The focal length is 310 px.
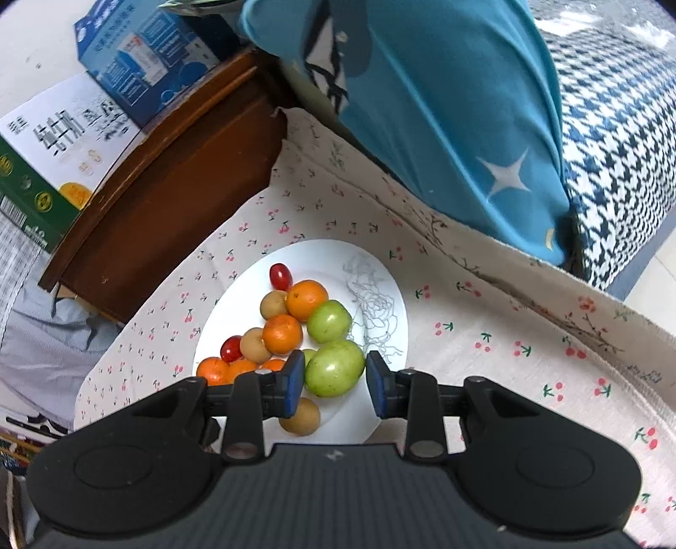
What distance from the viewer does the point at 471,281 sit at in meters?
0.183

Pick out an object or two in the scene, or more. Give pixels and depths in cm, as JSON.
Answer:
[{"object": "smooth green fruit", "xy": [334, 368], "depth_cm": 14.0}]

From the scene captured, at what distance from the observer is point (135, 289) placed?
1.454 ft

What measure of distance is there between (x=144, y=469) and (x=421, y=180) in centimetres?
15.9

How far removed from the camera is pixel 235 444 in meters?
0.058

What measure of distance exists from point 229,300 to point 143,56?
0.486 meters

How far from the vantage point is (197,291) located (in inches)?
14.27

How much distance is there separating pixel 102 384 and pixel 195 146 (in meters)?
0.385

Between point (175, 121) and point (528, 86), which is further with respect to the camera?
point (175, 121)

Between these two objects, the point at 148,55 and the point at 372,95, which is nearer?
the point at 372,95

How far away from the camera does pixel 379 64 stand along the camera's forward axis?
0.330ft

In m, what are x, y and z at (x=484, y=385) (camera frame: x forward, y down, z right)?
(0.081, 0.030, 0.044)

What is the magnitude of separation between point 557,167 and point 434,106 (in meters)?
0.078

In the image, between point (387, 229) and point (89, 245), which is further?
point (89, 245)

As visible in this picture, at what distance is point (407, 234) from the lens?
0.231 m

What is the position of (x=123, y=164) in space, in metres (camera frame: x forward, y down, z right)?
(0.299, -0.144, -0.256)

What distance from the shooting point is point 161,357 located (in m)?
0.337

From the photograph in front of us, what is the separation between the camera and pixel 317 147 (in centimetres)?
28.3
